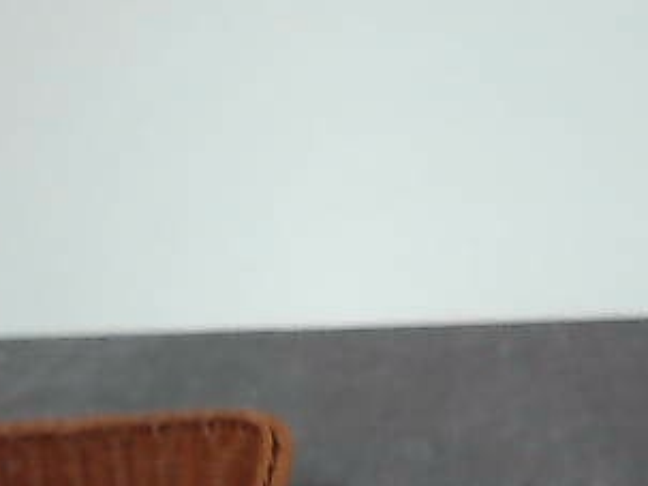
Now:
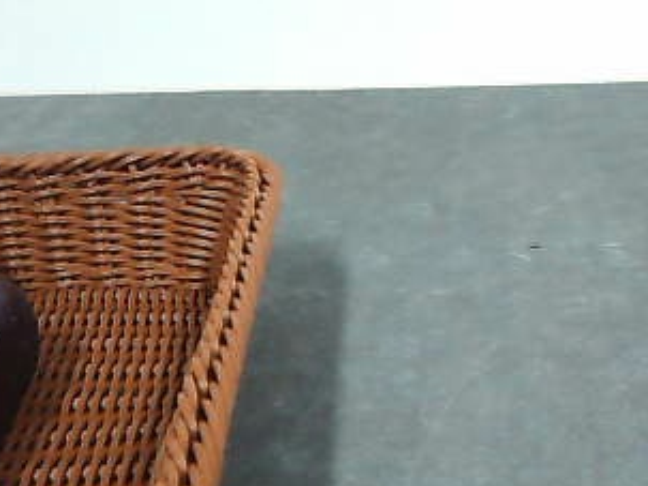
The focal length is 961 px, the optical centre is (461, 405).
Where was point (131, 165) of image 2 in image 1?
[154, 428]
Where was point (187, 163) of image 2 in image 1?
[205, 426]
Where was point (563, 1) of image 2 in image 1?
[549, 250]
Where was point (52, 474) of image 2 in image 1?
out of view
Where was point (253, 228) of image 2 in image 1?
out of view
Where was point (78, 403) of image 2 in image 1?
out of view
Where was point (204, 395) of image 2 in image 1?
out of view
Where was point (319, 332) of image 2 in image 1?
out of view
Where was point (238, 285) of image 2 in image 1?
out of view
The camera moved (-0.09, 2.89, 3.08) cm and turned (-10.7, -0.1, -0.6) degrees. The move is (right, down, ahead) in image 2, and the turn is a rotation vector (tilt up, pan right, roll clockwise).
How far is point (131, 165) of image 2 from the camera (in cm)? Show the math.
Match in image 1: (154, 428)
Lens distortion: small
Without the rotation = (154, 428) rotated by (10.7, 0.1, 0.6) degrees = (152, 244)
Shift in y = 244 - 165 = 79 px
Pixels from centre = 244 - 405 = -161 px
Depth = (focal length · move down - pixels from centre · move ahead) / shift = (961 · 2.89 - (-161) · 3.08) / 79 = (2777.29 - (-495.88)) / 79 = 3273.17 / 79 = 41.4 cm
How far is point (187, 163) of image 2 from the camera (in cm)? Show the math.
Match in image 1: (205, 426)
Lens distortion: small
Without the rotation = (205, 426) rotated by (10.7, 0.1, 0.6) degrees = (204, 242)
Shift in y = 242 - 163 = 79 px
Pixels from centre = 242 - 405 = -163 px
Depth = (focal length · move down - pixels from centre · move ahead) / shift = (961 · 2.89 - (-163) · 3.08) / 79 = (2777.29 - (-502.04)) / 79 = 3279.33 / 79 = 41.5 cm
